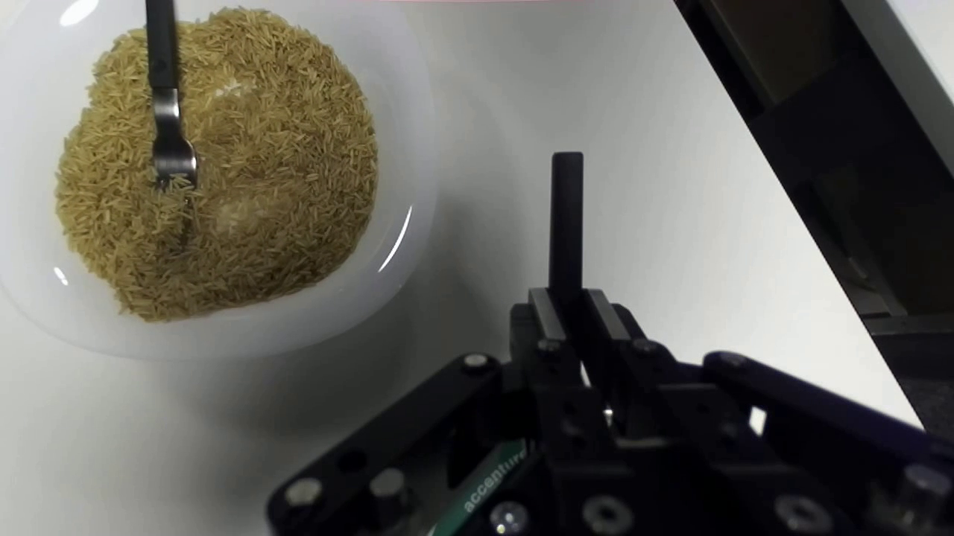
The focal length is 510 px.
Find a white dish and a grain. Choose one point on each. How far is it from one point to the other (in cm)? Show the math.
White dish: pixel (61, 32), depth ≈ 25.9 cm
Grain: pixel (276, 117), depth ≈ 27.7 cm
Difference across the image ≈ 10.9 cm
Depth difference = 27.7 − 25.9 = 1.8 cm
Total distance = √(difference across the image² + depth difference²) = √(10.9² + 1.8²) = 11.0 cm
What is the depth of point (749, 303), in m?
0.300
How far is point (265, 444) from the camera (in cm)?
26.2
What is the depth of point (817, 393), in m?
0.108
